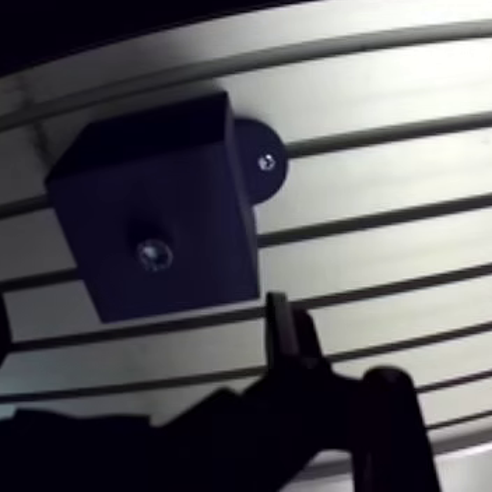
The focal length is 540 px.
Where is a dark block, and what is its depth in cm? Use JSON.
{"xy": [151, 204], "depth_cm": 20.9}
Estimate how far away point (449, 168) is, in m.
0.276
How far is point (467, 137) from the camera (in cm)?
26.6
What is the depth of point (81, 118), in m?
0.262
